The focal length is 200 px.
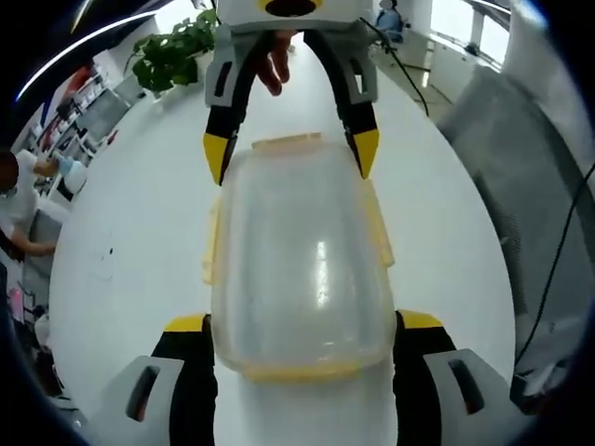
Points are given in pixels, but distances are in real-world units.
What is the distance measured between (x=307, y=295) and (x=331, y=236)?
0.054 m

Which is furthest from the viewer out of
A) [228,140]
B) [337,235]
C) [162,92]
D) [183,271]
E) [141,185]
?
[162,92]

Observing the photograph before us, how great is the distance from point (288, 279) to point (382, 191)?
0.148 m

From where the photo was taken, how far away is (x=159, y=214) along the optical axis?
0.800 feet

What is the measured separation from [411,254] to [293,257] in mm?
120

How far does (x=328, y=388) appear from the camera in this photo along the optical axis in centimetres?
12.5

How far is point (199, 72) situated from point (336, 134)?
498 millimetres

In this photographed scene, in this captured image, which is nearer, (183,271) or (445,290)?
(445,290)

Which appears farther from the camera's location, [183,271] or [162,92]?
[162,92]

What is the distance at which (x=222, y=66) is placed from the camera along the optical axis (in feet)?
0.339

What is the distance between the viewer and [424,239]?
18.1 cm

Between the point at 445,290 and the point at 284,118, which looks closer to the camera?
the point at 445,290

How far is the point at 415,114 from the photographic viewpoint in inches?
11.19

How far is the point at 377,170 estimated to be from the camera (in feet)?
0.750

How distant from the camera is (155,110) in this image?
0.488 m

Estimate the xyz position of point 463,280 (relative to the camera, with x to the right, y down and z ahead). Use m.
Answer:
(0.180, 0.063, 0.151)

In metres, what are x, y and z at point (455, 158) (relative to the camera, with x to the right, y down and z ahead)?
(0.251, -0.103, 0.226)

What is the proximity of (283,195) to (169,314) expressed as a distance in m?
0.188

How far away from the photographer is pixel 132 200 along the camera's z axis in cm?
27.3

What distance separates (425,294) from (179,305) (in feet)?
0.858

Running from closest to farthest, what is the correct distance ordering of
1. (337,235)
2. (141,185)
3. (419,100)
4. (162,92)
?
(337,235), (141,185), (162,92), (419,100)

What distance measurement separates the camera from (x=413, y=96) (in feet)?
5.395

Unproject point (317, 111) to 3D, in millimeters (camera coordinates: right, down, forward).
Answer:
(35, -195, 304)
